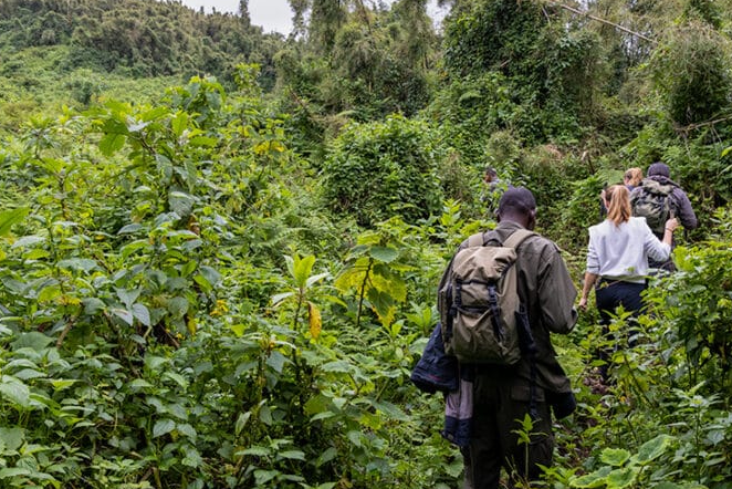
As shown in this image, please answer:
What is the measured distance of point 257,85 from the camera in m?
6.90

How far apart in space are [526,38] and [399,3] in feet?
18.6

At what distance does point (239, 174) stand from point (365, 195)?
4.17 meters

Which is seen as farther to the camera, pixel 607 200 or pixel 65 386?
pixel 607 200

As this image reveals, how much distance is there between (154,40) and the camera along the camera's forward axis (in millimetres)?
34958

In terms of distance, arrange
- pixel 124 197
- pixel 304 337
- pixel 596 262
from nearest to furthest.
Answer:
pixel 304 337 → pixel 596 262 → pixel 124 197

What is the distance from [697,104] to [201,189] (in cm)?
985

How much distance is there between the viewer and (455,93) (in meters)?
14.5

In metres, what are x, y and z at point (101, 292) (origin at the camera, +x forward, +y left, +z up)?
(2.40, 1.11, -0.20)

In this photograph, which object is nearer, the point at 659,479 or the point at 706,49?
the point at 659,479

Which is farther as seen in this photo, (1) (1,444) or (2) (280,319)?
(2) (280,319)

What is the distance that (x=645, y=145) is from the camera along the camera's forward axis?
10.2 metres

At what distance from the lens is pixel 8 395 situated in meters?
1.77

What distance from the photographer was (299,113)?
1426cm

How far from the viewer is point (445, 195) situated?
986cm

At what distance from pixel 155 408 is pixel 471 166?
32.5 feet

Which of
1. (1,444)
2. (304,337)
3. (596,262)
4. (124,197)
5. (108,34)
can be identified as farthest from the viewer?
(108,34)

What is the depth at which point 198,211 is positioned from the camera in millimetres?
2802

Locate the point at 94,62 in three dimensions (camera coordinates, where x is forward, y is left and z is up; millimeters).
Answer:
(31376, 15043, 10183)

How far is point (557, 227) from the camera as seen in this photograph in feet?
32.0

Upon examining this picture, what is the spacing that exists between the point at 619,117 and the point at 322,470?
43.2 feet

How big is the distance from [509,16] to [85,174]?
40.9ft

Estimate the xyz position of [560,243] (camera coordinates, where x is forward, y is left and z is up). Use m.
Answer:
(8.99, -3.29, 0.01)
